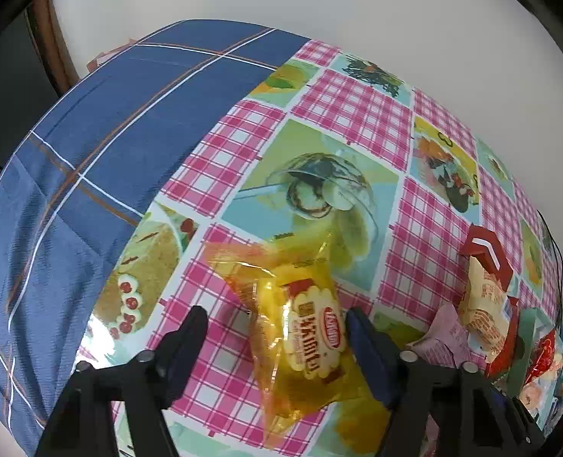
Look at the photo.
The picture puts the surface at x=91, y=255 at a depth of 13 centimetres.
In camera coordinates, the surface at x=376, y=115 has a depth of 22 centimetres.
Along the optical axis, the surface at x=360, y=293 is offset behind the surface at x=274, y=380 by 6 centimetres.
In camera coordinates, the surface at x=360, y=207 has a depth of 17 centimetres.
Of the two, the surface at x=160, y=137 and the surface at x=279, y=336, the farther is the surface at x=160, y=137.
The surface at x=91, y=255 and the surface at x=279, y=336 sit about 14 centimetres from each other.
